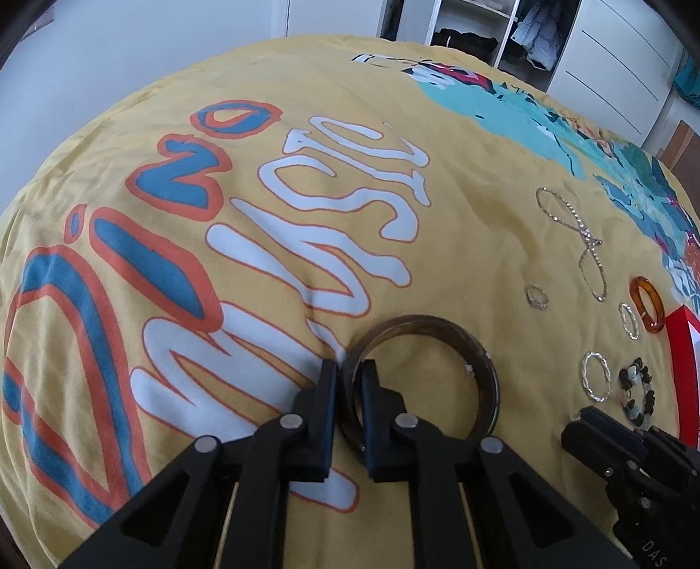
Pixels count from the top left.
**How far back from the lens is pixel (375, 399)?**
9.1 cm

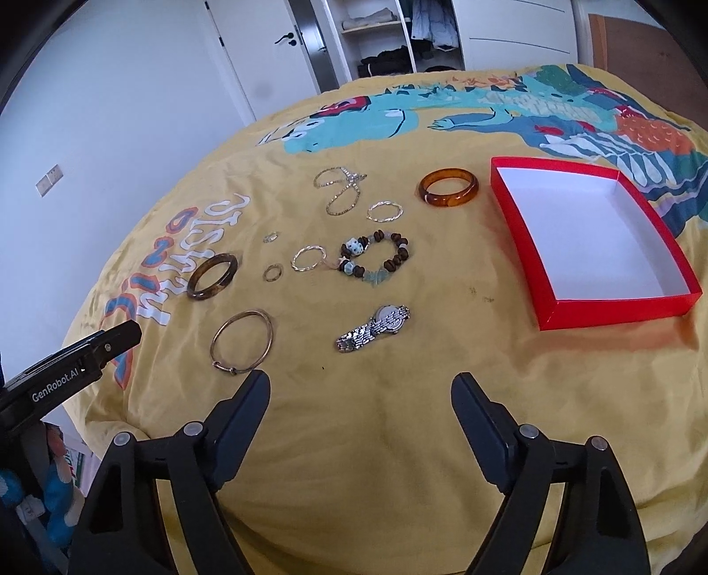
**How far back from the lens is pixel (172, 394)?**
20.8 cm

